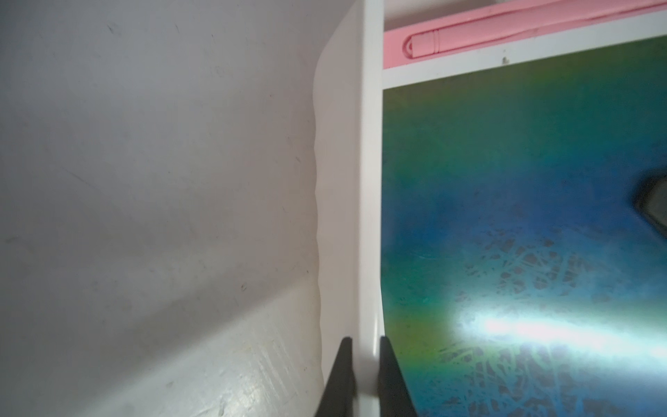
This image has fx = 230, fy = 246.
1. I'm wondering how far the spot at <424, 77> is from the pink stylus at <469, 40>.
approx. 2.3 centimetres
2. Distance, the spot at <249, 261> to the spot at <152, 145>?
approx. 6.9 centimetres
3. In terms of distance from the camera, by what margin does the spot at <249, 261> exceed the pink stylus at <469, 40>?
approx. 2.4 centimetres
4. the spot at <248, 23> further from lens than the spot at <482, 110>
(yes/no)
yes
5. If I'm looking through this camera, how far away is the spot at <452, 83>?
approx. 11.3 centimetres
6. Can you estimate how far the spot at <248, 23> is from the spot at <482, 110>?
approx. 13.4 centimetres
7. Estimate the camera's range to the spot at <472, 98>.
approx. 11.2 centimetres
